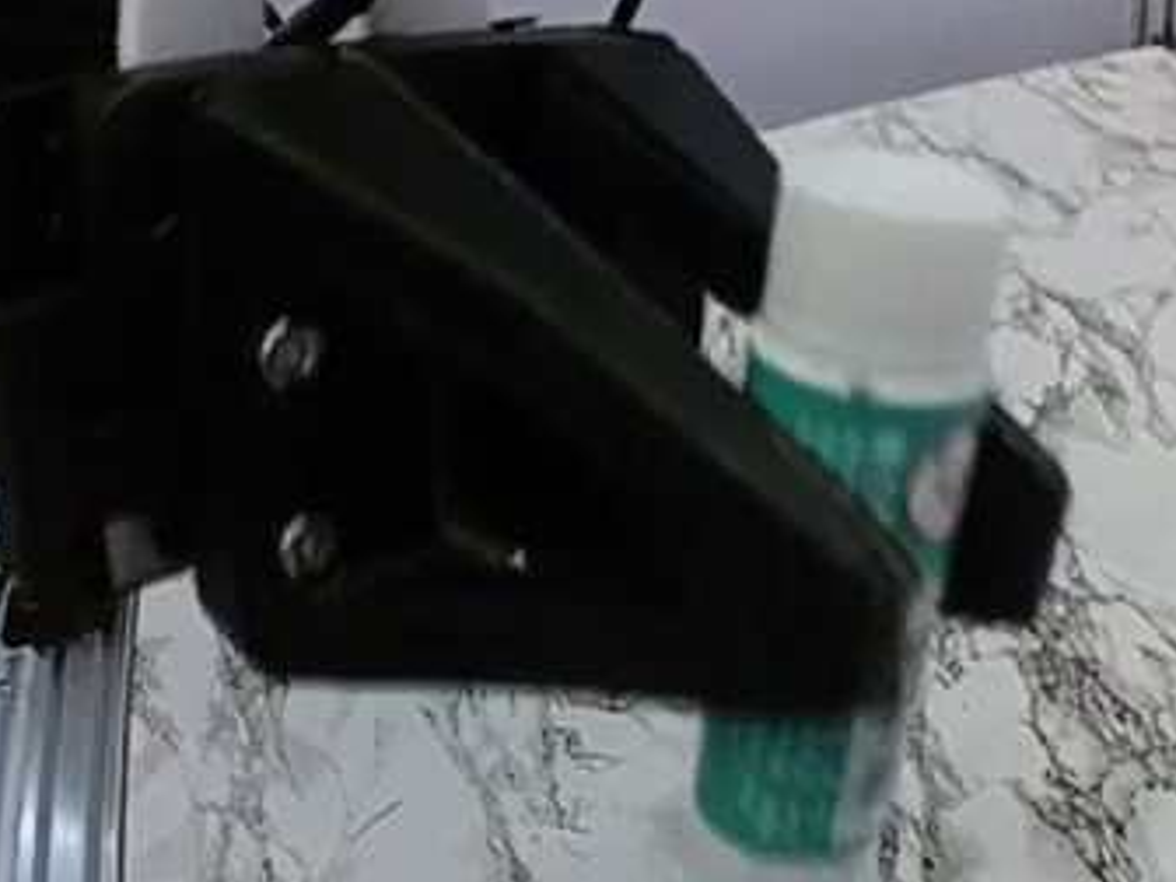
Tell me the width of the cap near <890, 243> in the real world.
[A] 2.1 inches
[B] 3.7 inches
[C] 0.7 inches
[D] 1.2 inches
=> [C]
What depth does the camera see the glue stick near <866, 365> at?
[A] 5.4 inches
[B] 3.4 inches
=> [B]
